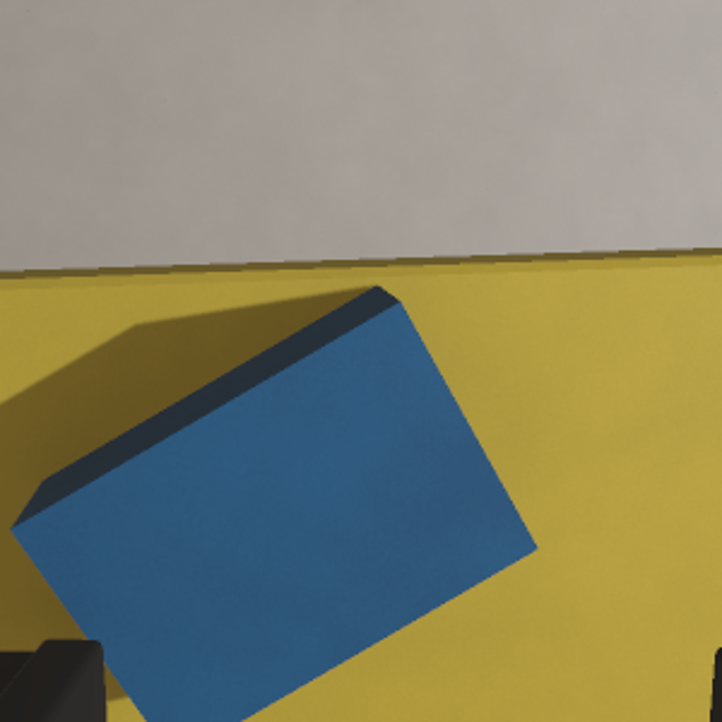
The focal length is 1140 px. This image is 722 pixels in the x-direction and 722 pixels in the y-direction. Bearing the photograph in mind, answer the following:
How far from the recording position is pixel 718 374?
254 millimetres

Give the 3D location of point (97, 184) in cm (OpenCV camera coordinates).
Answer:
(-21.7, -14.4, 96.1)

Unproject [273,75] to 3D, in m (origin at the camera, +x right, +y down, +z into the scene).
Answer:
(-0.072, -0.233, 0.962)

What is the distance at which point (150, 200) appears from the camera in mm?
967

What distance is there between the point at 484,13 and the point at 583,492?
0.786 m

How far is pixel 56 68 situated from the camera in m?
0.944

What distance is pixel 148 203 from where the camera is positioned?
96.7 centimetres

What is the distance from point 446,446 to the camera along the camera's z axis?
0.698 feet

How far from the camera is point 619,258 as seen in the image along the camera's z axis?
250 millimetres

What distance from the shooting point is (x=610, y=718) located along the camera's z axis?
0.868 feet

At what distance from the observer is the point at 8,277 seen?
24.1cm
